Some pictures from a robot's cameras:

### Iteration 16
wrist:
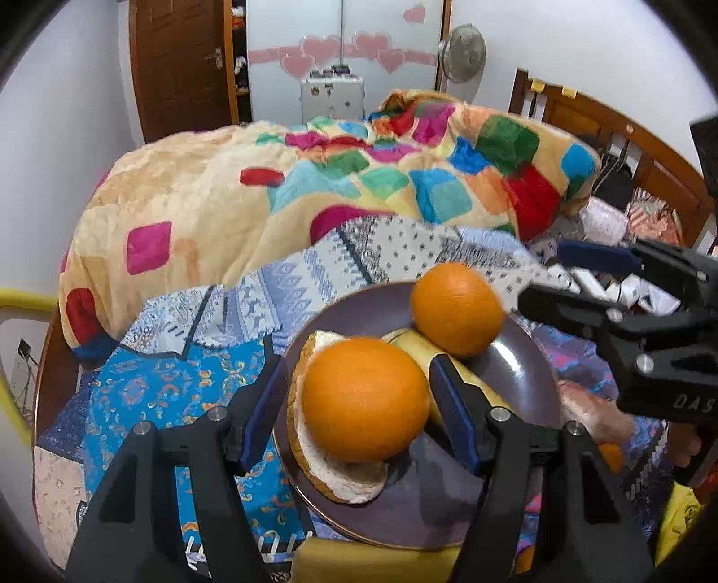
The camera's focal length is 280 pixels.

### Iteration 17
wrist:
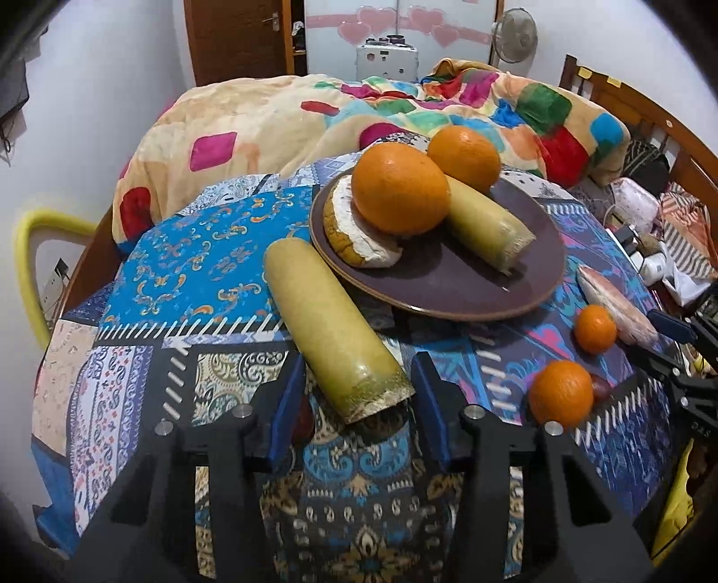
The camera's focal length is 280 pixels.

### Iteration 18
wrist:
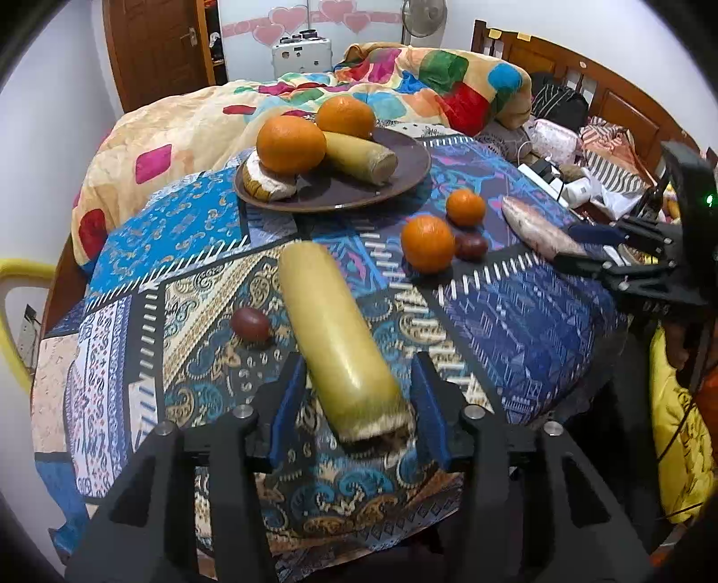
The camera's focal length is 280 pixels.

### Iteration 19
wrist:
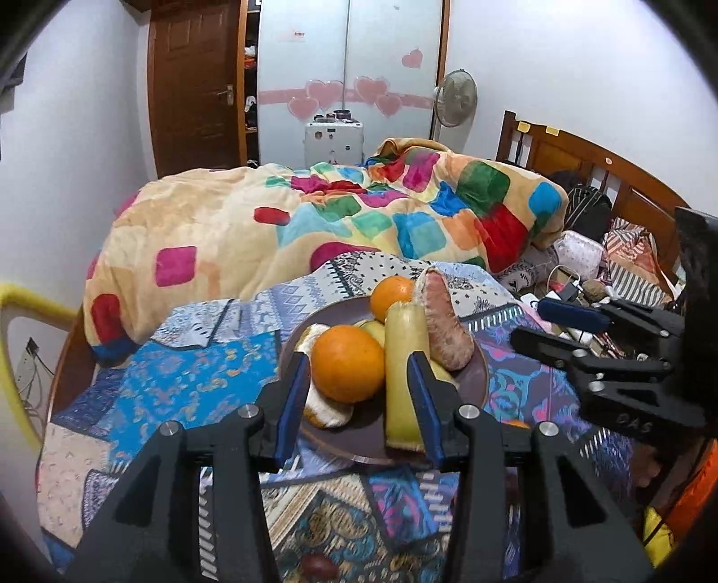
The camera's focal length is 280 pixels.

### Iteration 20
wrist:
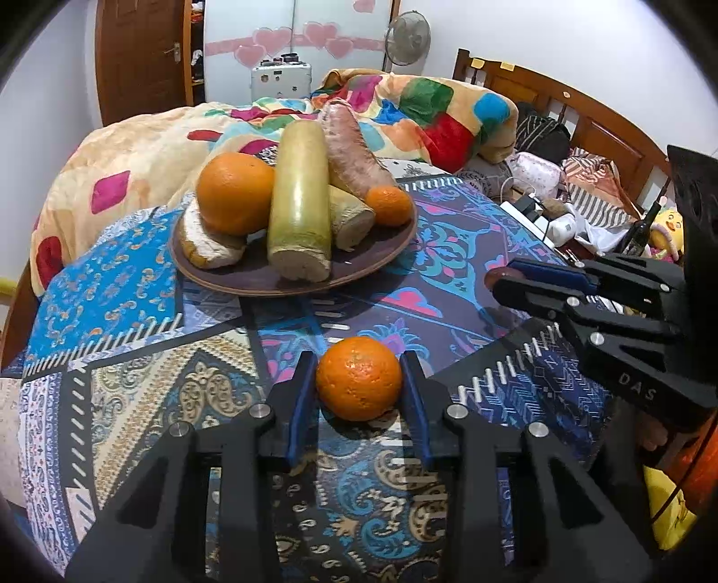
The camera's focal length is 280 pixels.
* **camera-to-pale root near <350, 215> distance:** 16.2 centimetres
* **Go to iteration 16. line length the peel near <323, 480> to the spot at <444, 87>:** 206.4 centimetres
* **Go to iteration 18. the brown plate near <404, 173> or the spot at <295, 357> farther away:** the brown plate near <404, 173>
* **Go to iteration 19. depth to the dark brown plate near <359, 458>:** 16.8 centimetres
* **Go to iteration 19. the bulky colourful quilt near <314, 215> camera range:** 54.0 centimetres
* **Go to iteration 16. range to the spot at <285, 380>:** 10.8 centimetres
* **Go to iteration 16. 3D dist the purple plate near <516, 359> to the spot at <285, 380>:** 16.6 centimetres
